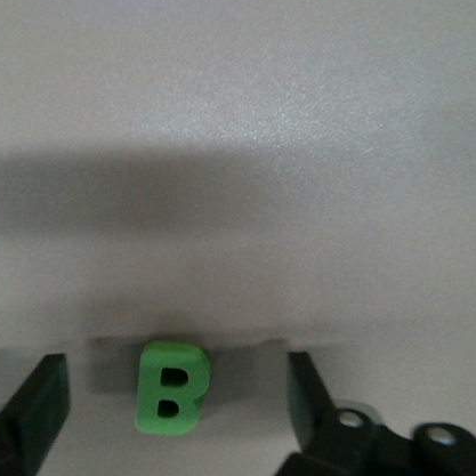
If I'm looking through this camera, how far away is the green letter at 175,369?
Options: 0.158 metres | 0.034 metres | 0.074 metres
0.158 metres
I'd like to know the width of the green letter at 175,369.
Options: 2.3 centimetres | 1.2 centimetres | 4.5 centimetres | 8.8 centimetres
2.3 centimetres
